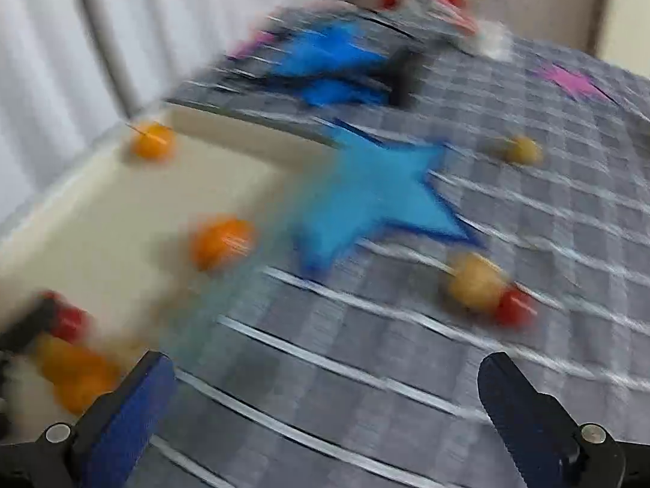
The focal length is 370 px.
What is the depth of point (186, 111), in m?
0.301
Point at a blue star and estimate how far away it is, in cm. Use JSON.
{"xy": [380, 188], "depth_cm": 24.8}
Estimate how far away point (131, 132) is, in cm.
29.8
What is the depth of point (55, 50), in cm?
44.3
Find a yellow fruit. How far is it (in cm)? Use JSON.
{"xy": [477, 283], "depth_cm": 17.0}
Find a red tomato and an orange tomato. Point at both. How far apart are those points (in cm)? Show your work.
Red tomato: pixel (517, 308), depth: about 16.4 cm
Orange tomato: pixel (223, 240), depth: about 18.5 cm
Difference across the image: about 15.1 cm
Depth difference = 18.5 - 16.4 = 2.1 cm
Total distance = sqrt(difference across the image^2 + depth difference^2) = sqrt(15.1^2 + 2.1^2) = 15.2 cm
